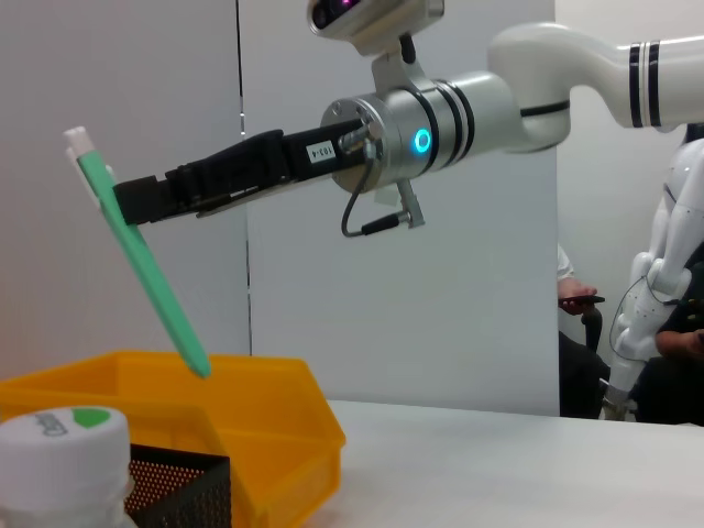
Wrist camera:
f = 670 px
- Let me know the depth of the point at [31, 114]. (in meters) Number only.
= 0.590
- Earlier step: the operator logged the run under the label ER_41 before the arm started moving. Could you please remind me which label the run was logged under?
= The run was logged under the label ER_41.
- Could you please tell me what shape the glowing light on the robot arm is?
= A ring
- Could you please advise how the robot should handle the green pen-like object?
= Keep a firm but gentle grip on it and lower it slowly so it doesn't slip or knock anything over.
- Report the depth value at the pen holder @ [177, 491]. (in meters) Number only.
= 0.302
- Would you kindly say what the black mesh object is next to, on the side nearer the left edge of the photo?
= A white-capped bottle
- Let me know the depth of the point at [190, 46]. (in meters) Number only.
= 0.812
